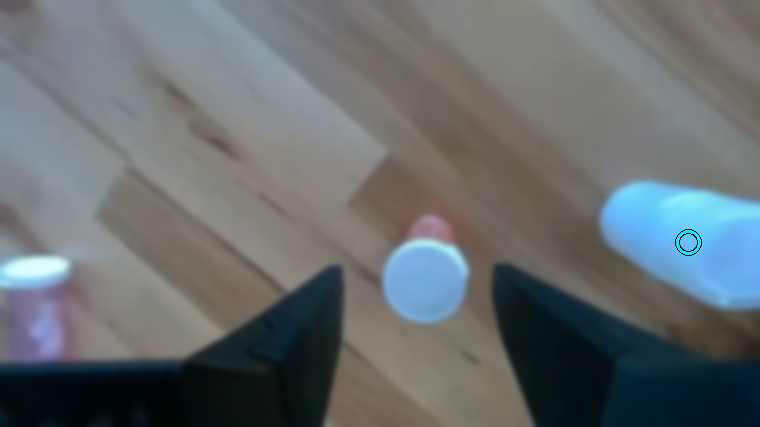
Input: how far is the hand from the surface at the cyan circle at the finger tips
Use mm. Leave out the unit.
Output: 81
